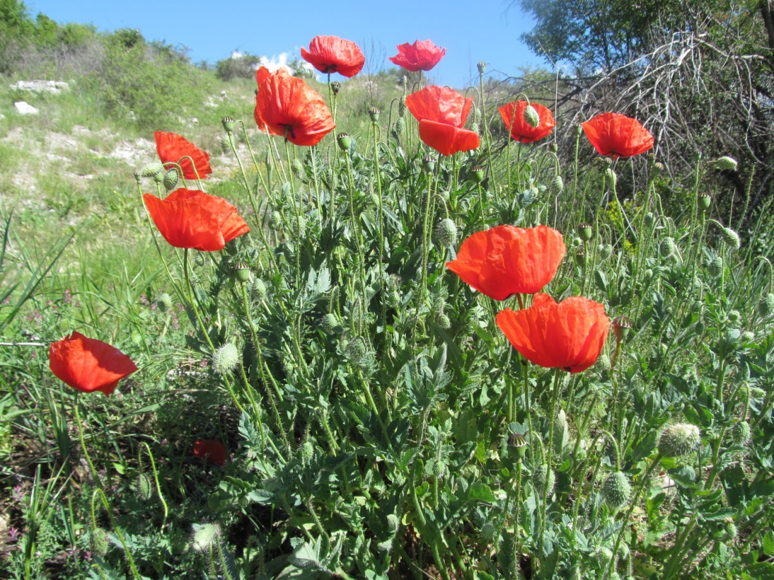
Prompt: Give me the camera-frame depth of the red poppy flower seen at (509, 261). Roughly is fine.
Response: Its depth is about 46 cm.

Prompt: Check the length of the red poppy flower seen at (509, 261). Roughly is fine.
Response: Probably 8 cm.

